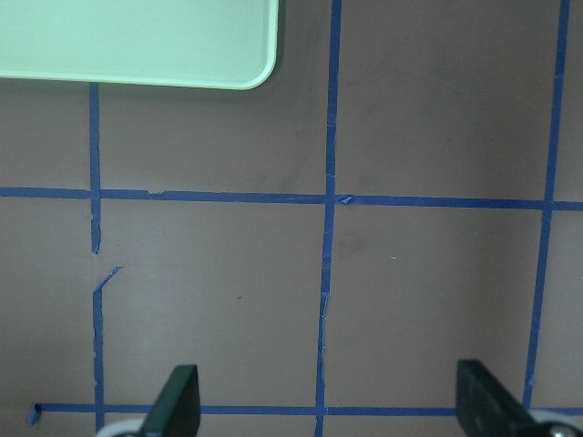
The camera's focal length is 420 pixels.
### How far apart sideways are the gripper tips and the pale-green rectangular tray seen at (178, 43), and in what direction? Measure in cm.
Left 12.8 cm

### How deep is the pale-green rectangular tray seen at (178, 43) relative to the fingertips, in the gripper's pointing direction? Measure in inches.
About 11.0 in

